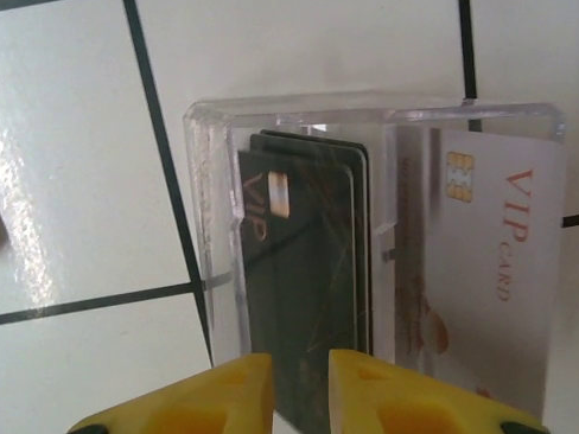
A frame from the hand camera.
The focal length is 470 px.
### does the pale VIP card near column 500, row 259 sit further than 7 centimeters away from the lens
Yes

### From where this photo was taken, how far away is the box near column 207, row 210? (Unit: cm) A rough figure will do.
About 16 centimeters

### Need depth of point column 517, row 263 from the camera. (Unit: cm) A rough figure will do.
About 10 centimeters

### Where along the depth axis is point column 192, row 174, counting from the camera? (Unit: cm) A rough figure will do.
About 15 centimeters

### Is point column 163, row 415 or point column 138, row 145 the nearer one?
Point column 163, row 415

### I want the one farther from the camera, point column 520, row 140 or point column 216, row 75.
Point column 216, row 75

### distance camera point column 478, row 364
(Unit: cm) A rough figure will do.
About 12 centimeters

